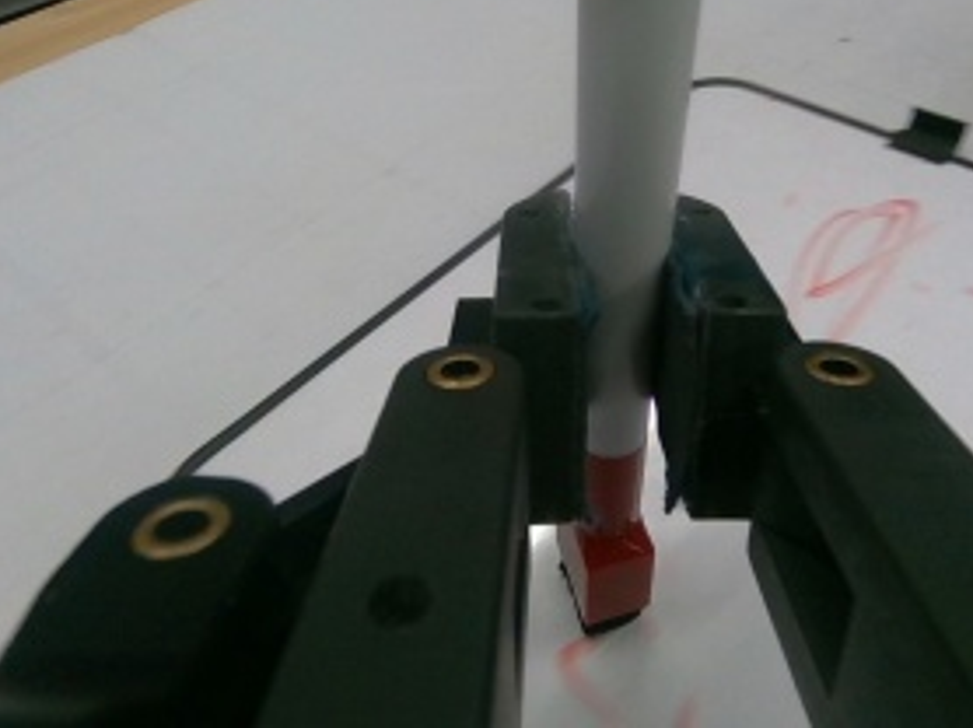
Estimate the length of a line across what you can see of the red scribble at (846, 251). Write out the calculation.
Physical size ≈ 2.0 cm
Edges: (818, 232), (887, 279)
Size in pixels = √((887 - 818)² + (279 - 232)²) = 83 px
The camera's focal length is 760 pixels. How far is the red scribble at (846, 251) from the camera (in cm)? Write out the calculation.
Distance from the camera = focal length · physical size / size in pixels = 760 · 2.0 / 83 = 18.3 cm
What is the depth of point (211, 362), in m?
0.175
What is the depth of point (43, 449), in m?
0.161
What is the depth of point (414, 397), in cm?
7.1
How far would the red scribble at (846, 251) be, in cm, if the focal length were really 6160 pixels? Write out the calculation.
Distance from the camera = focal length · physical size / size in pixels = 6160 · 2.0 / 83 = 148.4 cm
